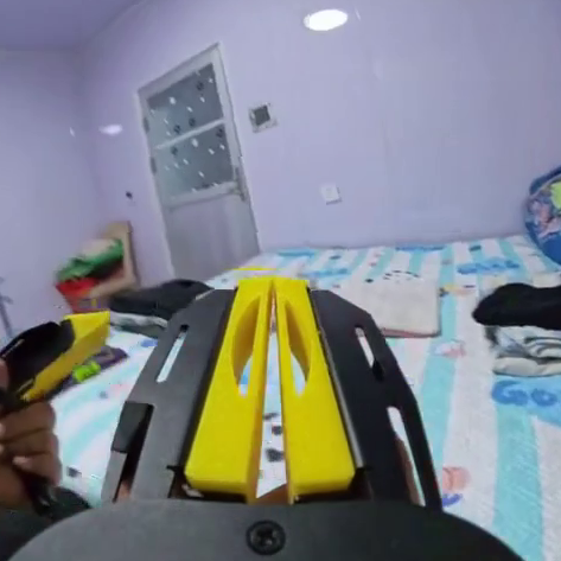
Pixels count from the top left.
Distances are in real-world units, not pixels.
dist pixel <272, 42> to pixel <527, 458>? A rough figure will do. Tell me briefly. Just about 2.2 meters.
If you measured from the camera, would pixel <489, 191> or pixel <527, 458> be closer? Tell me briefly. That's pixel <527, 458>.
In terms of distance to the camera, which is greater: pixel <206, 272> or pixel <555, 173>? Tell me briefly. Pixel <206, 272> is further away.
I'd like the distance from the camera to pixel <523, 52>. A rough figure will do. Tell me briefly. Pixel <523, 52> sits about 1.2 meters away.
